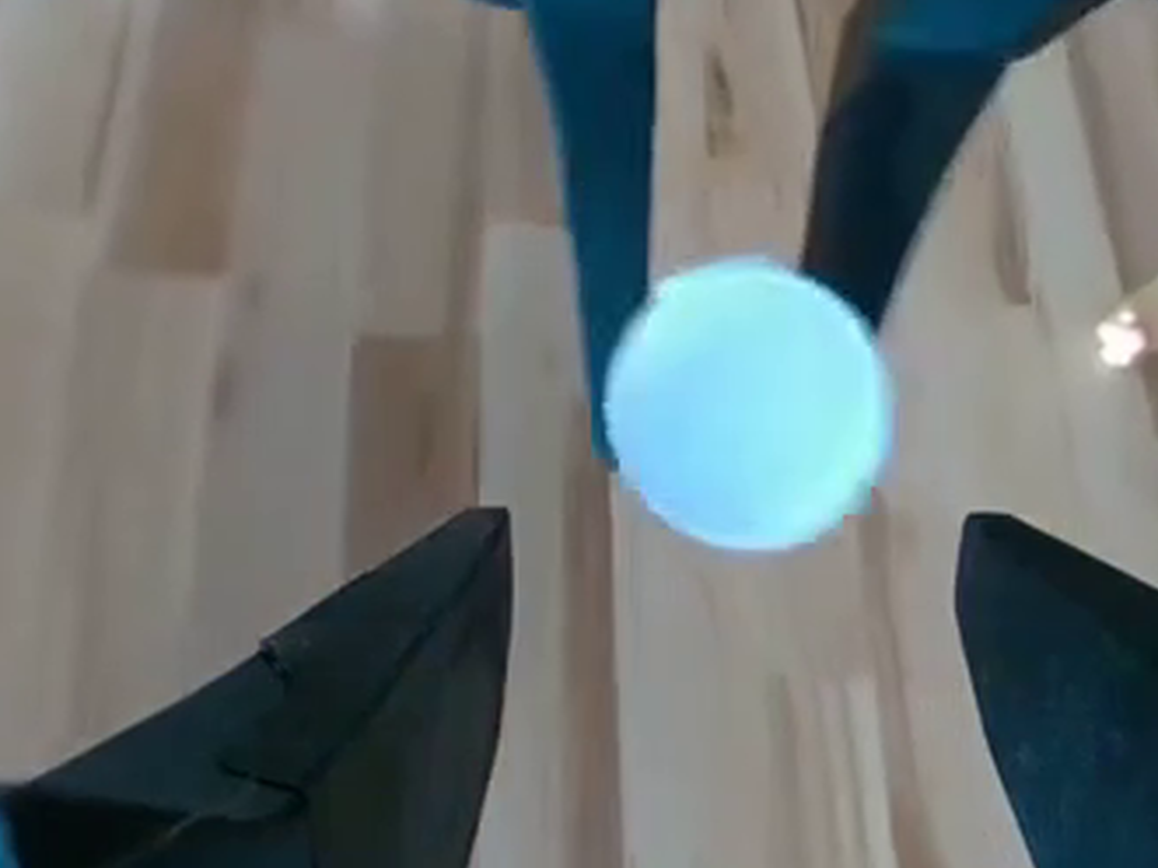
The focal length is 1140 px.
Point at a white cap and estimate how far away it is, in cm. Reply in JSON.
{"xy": [753, 393], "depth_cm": 10.2}
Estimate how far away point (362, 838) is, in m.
0.07
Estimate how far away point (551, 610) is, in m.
0.36
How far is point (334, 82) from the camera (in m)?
0.42
